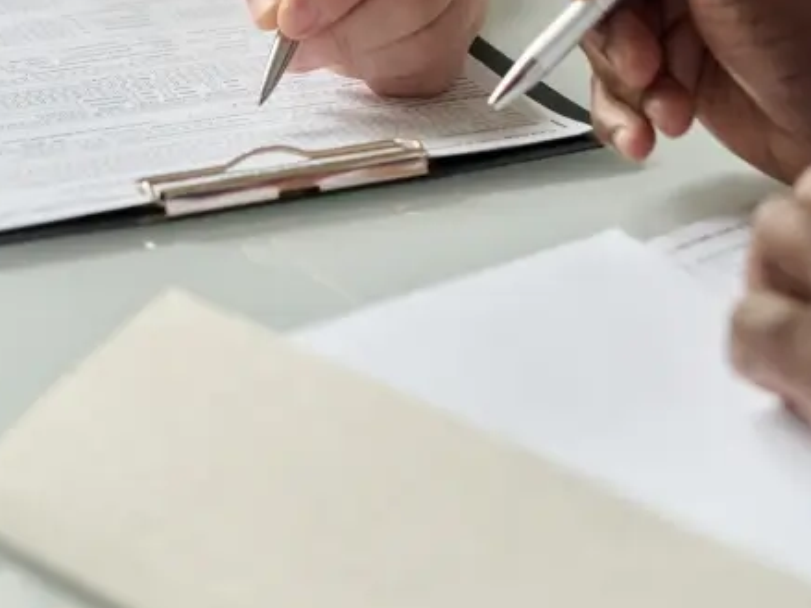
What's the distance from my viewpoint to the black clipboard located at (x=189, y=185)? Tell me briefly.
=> About 1.17 m from the camera.
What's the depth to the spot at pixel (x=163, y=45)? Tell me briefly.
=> Estimated at 1.30 m.
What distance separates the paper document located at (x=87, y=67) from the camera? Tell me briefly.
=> Roughly 1.27 m.
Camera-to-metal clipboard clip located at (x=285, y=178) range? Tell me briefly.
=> About 1.19 m.
